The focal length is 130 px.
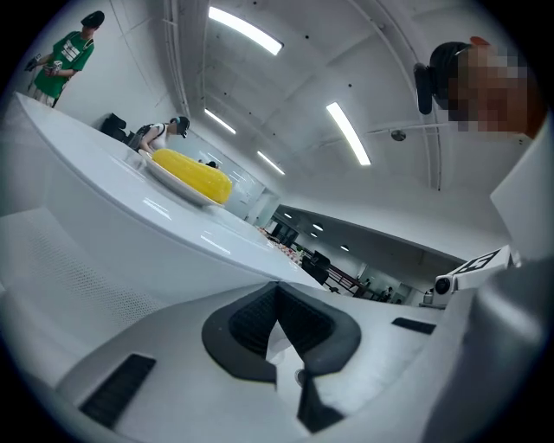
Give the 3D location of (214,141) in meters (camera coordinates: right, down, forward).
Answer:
(-2.304, -2.952, 4.210)

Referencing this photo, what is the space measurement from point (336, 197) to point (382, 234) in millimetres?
1675

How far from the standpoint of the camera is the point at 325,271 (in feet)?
5.433

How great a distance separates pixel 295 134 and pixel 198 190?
4238 millimetres

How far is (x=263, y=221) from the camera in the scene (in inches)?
216.65

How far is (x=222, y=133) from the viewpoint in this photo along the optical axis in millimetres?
4267

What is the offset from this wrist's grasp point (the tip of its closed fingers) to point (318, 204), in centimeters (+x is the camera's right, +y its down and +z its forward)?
(137.3, -54.8, 394.2)

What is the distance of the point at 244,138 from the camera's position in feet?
15.119

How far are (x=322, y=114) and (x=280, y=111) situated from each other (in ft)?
3.857

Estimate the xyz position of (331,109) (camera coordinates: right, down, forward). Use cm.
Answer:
(75.8, -152.0, 139.7)

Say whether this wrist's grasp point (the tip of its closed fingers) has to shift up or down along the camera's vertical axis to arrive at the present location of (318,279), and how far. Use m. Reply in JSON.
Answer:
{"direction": "down", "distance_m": 0.773}

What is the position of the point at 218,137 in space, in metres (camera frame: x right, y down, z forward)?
(-2.171, -3.156, 4.252)

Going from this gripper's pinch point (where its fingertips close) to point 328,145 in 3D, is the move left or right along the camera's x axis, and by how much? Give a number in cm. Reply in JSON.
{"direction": "right", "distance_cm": 142.8}

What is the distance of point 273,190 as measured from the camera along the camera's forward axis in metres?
5.437

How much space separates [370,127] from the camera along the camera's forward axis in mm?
1908

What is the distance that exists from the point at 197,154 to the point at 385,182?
5.920 metres

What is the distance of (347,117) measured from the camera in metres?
1.384

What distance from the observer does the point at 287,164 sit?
5083 millimetres

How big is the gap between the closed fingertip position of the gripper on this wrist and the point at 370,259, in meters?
6.934

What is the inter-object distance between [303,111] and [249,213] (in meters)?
3.950

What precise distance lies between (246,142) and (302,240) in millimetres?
4985

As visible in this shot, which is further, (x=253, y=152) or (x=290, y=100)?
(x=253, y=152)

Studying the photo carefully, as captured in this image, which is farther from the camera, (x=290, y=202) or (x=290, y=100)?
(x=290, y=202)

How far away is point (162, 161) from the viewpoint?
14.8 cm

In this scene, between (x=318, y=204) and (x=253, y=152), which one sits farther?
(x=253, y=152)
